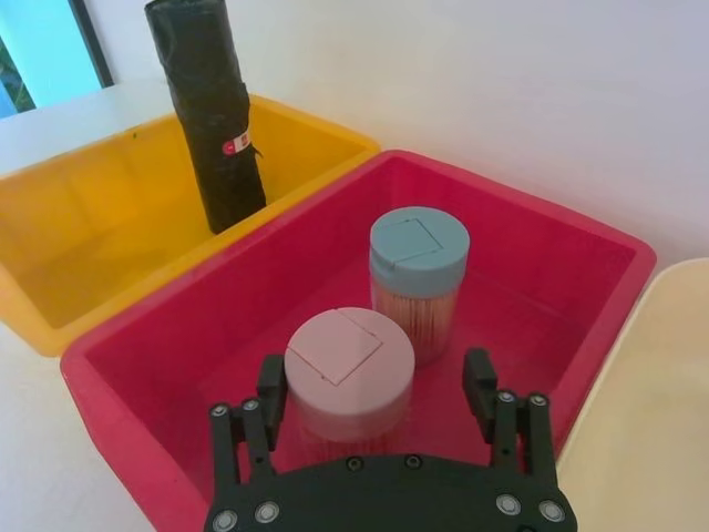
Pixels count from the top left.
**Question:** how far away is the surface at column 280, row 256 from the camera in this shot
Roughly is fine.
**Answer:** 26 cm

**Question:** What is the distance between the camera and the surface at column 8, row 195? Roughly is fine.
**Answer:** 30 cm

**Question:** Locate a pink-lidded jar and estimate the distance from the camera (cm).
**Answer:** column 349, row 372, 16 cm

